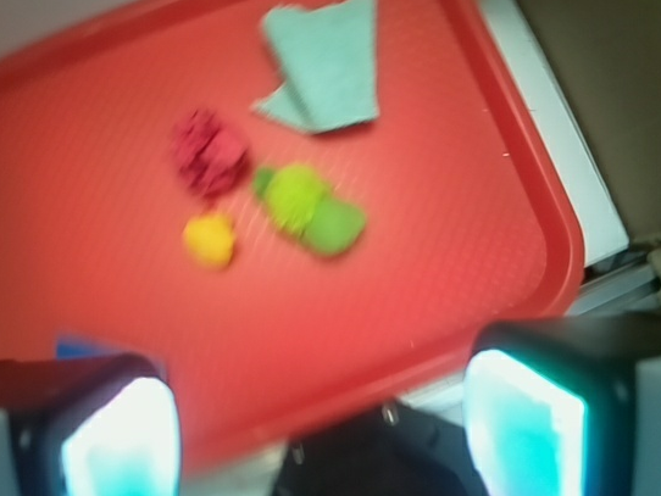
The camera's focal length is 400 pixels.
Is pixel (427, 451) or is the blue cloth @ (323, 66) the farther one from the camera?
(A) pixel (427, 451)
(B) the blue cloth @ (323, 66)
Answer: (B)
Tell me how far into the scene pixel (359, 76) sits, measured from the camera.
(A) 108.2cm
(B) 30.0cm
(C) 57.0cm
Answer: (B)
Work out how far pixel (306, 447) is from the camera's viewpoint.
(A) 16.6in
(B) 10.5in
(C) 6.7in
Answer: (B)
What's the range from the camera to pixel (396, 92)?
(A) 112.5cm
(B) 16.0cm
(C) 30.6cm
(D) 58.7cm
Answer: (C)
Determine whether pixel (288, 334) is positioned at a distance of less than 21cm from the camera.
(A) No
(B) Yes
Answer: (A)
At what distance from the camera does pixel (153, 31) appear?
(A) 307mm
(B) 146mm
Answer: (A)
